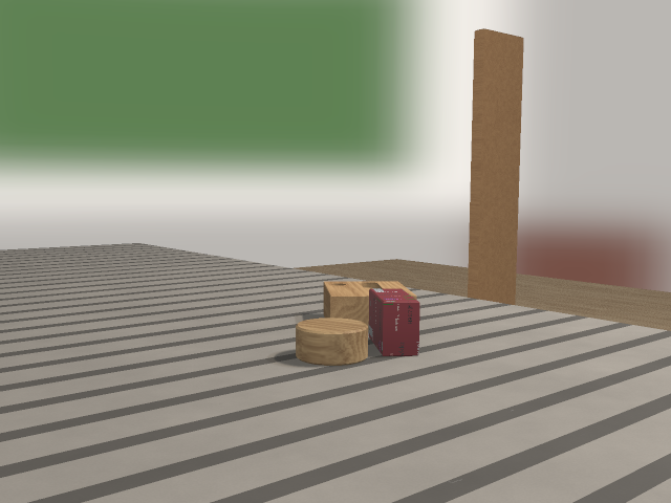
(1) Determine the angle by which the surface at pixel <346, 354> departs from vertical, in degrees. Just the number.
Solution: 0
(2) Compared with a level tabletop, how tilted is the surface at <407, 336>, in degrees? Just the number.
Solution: 90
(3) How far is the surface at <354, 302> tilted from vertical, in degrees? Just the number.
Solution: 1
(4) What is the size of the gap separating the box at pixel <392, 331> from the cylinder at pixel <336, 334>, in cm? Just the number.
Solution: 0.9
